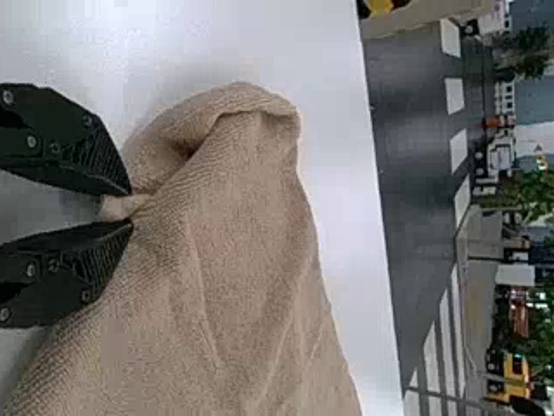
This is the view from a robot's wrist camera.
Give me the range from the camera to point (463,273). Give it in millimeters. It's roughly 6535 millimeters from the lens.
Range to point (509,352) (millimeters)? 8923 millimeters or so.
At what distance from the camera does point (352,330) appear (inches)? It's roughly 18 inches from the lens.
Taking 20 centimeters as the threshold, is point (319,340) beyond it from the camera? yes
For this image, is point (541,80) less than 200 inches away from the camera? no
